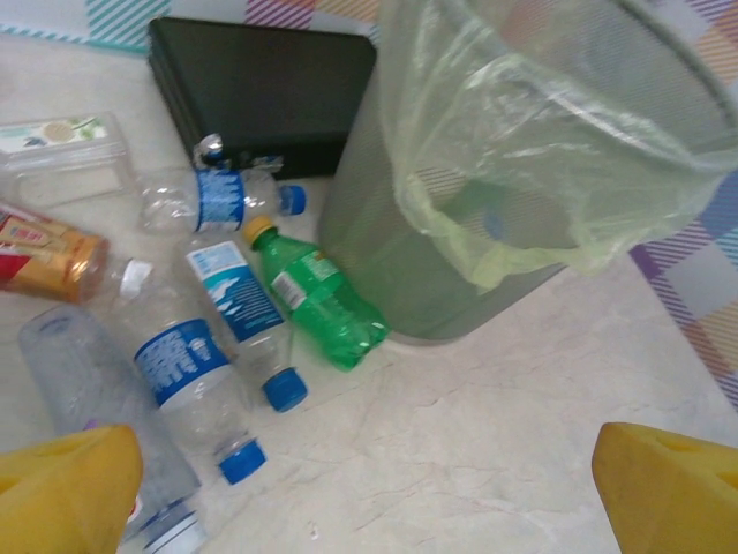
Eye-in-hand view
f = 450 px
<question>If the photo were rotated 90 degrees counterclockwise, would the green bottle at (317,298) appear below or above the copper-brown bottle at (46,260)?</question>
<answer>Above</answer>
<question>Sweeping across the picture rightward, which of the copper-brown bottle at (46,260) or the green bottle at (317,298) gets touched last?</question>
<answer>The green bottle</answer>
